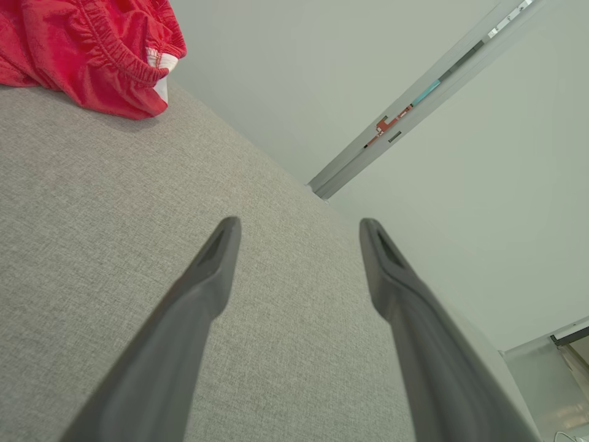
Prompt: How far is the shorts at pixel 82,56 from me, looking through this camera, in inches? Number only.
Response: 9.1

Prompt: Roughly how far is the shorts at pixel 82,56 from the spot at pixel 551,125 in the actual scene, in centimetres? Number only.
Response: 88.5

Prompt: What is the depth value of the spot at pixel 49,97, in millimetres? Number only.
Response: 240

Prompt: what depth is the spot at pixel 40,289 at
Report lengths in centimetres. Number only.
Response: 16.2

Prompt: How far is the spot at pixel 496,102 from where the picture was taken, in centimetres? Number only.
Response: 65.0

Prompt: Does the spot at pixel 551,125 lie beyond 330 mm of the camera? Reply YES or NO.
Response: YES

